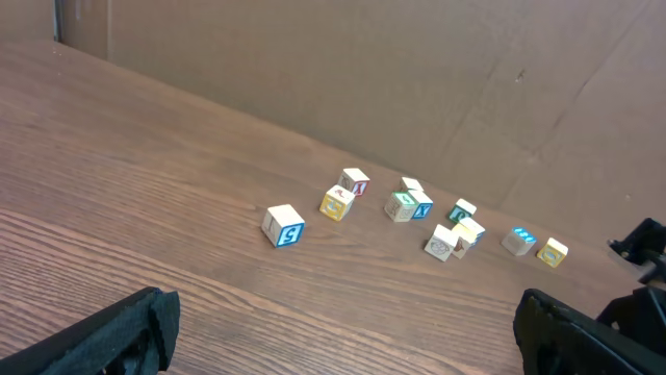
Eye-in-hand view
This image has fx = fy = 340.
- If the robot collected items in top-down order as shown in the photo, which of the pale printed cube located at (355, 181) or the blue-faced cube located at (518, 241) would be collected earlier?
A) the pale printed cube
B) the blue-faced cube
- A) the pale printed cube
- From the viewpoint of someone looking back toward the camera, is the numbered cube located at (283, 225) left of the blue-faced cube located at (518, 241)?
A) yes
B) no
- B) no
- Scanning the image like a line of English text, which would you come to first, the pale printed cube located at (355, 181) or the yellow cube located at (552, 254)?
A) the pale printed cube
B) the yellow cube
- A) the pale printed cube
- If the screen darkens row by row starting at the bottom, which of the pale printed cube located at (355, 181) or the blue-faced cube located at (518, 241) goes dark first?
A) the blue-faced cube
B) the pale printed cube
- A) the blue-faced cube
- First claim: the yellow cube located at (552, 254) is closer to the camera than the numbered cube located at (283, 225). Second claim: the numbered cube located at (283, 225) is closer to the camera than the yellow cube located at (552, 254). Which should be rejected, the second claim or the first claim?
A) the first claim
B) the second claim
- A) the first claim
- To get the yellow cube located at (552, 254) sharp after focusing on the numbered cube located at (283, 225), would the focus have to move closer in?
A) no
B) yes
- A) no
